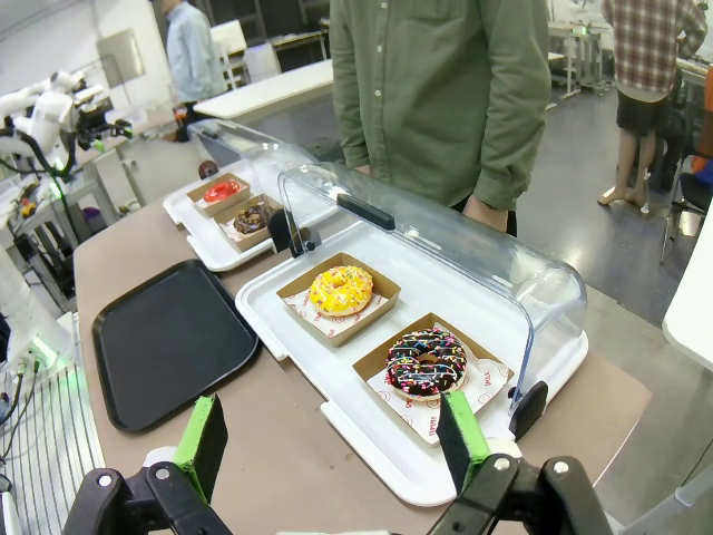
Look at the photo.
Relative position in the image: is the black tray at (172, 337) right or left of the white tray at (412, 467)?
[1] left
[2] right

1

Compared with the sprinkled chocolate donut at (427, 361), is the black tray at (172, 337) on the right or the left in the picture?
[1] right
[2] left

2

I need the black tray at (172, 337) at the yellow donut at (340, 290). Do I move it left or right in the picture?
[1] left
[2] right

2

